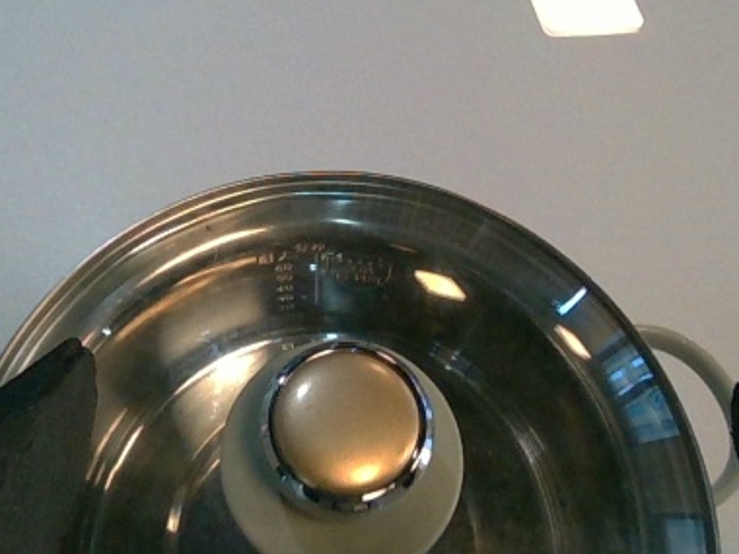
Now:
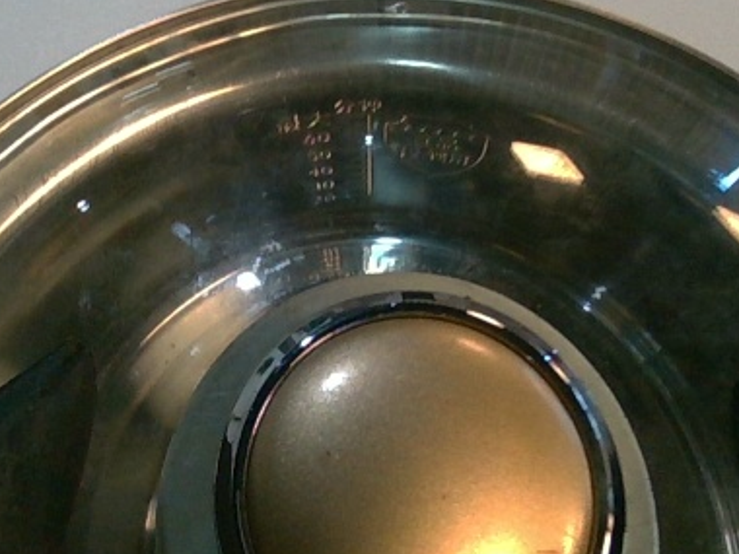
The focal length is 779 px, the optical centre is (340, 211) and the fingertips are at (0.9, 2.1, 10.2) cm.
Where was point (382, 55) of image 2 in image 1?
[325, 217]
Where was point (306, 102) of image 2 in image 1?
[277, 245]
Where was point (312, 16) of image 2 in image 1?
[281, 194]
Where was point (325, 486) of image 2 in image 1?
[307, 419]
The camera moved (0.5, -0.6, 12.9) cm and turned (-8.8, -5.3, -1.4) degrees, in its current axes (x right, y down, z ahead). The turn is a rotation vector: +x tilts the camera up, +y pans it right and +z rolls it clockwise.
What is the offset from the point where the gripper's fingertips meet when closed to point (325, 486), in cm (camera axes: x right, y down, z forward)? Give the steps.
Match in image 1: (307, 419)
Lens distortion: small
Without the rotation = (307, 419) rotated by (8.8, 5.3, 1.4) degrees = (376, 295)
Disparity in y = 295 - 486 = -191 px
Pixels from centre = 295 - 211 = 84 px
Depth = (focal length · move down - pixels from centre · move ahead) / disparity = (779 · (-0.6) - 84 · 12.9) / (-191) = (-467.4 - 1083.6) / (-191) = -1551 / (-191) = 8.1 cm
Right of the camera = (x - centre x) · depth / focal length = (325 - 340) · 8.1 / 779 = -0.2 cm
Down from the camera = (y - centre y) · depth / focal length = (486 - 211) · 8.1 / 779 = 2.9 cm
From the fingertips = (right, down, depth) - fingertips = (-0.2, 2.9, 8.1) - (0.9, 2.1, 10.2) = (-1.1, 0.8, -2.1) cm
Would closing now pinch that exact spot? yes
